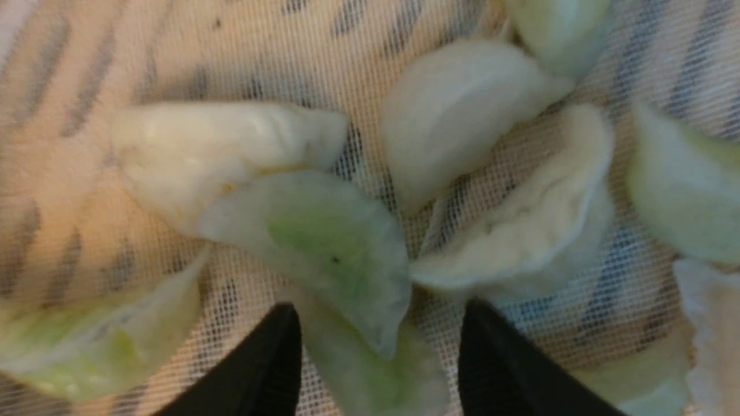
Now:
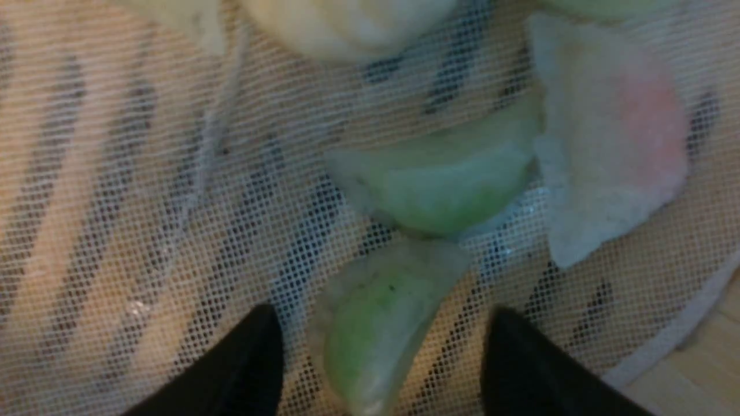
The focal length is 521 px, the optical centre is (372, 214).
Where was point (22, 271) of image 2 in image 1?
out of view
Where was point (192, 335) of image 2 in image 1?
out of view
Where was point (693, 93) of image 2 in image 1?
out of view
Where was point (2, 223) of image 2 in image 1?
out of view
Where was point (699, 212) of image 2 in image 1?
out of view
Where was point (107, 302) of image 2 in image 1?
out of view
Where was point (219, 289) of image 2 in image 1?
out of view
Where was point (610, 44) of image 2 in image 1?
out of view
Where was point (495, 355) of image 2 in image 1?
on the gripper
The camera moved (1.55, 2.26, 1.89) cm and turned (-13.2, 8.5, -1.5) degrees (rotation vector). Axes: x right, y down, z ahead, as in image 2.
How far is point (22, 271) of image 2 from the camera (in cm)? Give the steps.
In image 1: out of view, so can't triangulate
Depth by eye ≈ 10.4 cm
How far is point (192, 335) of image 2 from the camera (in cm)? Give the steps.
In image 1: out of view, so can't triangulate
Depth by eye ≈ 11.0 cm
